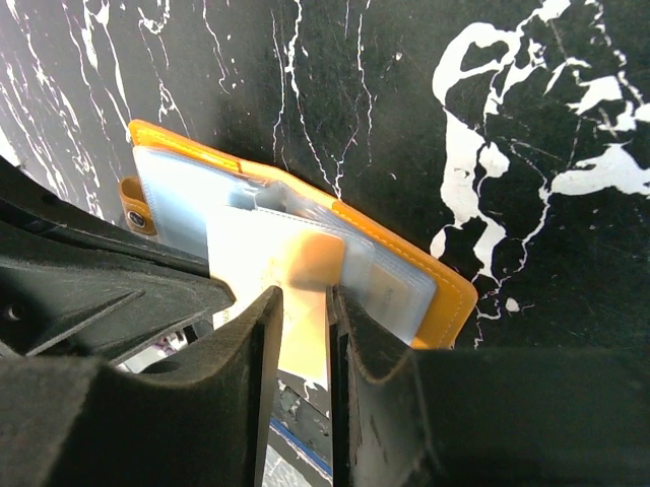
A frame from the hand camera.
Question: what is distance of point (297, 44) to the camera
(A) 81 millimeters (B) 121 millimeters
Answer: (B) 121 millimeters

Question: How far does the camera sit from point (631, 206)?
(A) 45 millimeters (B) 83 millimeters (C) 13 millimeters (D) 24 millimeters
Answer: (B) 83 millimeters

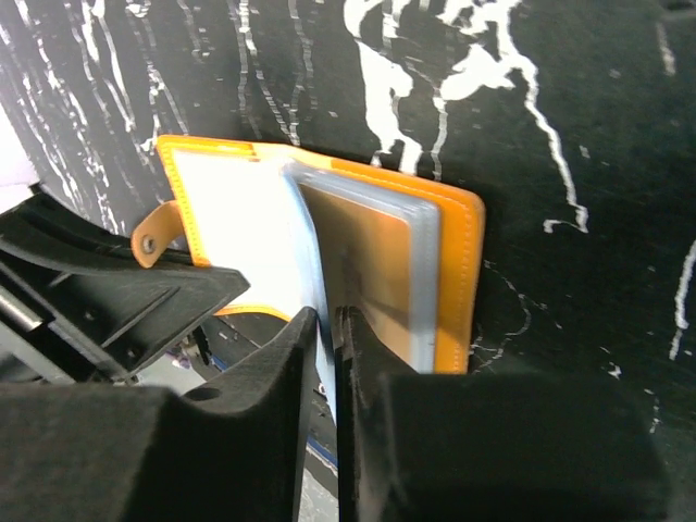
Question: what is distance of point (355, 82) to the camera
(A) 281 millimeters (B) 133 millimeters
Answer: (B) 133 millimeters

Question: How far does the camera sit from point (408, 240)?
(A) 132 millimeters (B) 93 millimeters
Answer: (A) 132 millimeters

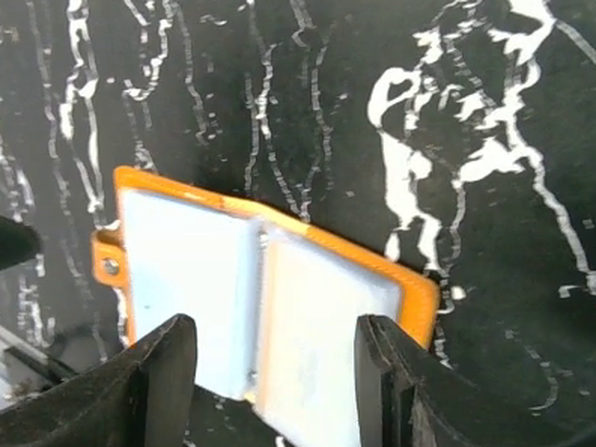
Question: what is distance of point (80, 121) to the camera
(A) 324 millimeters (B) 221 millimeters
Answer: (A) 324 millimeters

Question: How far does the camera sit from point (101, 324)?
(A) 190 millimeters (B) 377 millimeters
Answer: (B) 377 millimeters

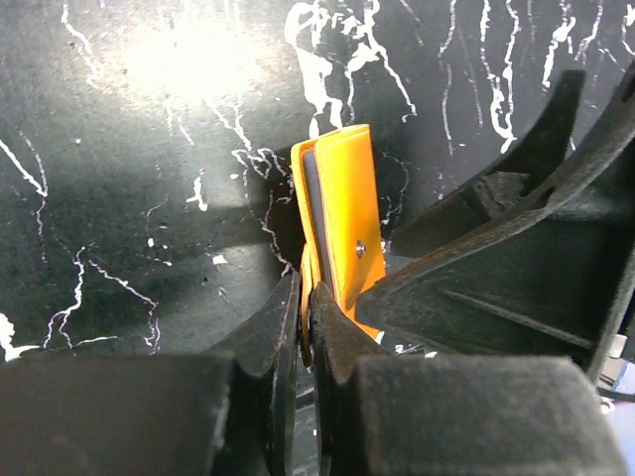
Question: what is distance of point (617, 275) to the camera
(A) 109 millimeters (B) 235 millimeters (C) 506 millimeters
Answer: (A) 109 millimeters

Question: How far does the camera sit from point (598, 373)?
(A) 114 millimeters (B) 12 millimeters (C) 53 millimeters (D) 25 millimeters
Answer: (A) 114 millimeters

